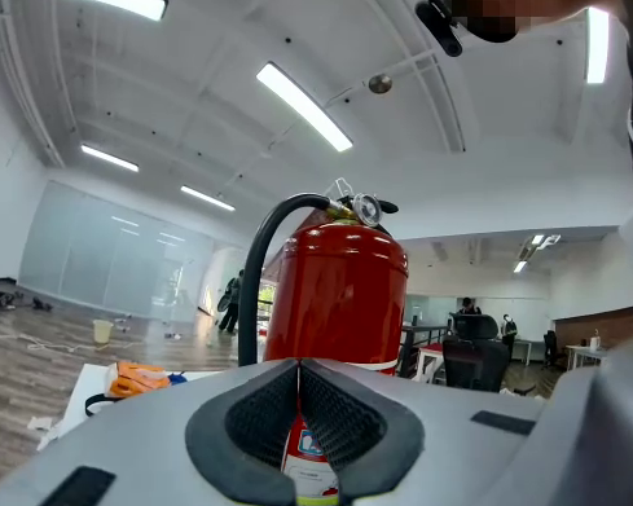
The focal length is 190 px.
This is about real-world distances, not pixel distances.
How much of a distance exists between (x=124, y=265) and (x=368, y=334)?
16.536ft

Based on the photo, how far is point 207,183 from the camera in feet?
14.308

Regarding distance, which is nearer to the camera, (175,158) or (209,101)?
(209,101)

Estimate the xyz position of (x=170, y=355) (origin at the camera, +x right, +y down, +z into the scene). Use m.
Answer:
(-2.019, 1.424, 2.087)

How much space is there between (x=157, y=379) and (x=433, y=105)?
312.5 centimetres

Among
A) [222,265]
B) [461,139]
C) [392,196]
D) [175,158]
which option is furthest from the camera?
[222,265]

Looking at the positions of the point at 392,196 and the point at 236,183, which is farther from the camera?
the point at 236,183

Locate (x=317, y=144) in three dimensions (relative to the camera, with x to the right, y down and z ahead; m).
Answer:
(0.046, -1.876, 3.158)

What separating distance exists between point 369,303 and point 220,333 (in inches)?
185.68

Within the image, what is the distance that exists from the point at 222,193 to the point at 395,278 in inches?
211.26

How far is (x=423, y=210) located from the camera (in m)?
2.633

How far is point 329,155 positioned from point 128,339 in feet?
14.751

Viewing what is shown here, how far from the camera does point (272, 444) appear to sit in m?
0.067

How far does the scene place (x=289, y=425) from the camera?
8.3 cm

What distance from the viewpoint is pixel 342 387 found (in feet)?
0.233

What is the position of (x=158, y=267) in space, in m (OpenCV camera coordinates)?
(-3.609, 0.295, 3.670)

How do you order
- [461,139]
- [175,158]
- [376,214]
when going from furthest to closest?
[175,158], [461,139], [376,214]

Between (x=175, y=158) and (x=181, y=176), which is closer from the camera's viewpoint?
(x=175, y=158)

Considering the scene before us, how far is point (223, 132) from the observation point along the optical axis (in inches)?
118.81

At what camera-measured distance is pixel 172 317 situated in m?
3.725

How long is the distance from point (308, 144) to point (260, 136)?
0.846 m

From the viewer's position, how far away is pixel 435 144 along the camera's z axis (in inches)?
101.35

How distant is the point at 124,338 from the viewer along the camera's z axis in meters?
1.976
